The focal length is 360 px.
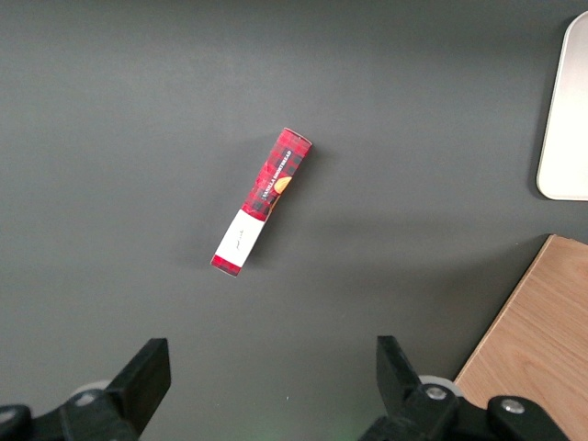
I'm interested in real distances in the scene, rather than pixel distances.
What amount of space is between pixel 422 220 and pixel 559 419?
0.306m

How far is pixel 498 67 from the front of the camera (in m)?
0.507

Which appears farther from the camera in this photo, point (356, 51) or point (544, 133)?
point (544, 133)

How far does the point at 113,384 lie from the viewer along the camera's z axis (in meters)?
0.108

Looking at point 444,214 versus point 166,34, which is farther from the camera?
point 444,214

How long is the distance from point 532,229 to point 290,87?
44.3 cm

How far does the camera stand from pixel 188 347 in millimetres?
614

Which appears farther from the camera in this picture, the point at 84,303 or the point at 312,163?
the point at 84,303

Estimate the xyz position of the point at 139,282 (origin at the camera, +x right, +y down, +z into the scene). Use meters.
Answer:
(-0.258, 0.094, 0.583)

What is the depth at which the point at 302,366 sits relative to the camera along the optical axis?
2.064ft

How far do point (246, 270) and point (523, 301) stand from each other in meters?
0.446

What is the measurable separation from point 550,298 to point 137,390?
0.596 metres

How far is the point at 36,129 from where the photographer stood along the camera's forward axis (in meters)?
0.522

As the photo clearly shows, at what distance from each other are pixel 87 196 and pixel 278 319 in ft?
1.184

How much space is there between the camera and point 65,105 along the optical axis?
20.27 inches

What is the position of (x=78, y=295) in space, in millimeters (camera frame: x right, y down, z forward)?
(-361, 116, 587)

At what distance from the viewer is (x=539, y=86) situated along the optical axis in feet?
1.691

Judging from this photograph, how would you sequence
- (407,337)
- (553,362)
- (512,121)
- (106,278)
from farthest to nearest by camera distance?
(407,337) → (106,278) → (512,121) → (553,362)

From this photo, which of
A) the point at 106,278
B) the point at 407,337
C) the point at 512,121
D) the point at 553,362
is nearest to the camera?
the point at 553,362

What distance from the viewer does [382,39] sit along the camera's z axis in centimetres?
49.5

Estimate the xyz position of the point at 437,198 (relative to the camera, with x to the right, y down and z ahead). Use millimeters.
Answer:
(221, -41, 556)

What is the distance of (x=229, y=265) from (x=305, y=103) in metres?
0.258

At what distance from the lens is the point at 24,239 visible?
0.562m
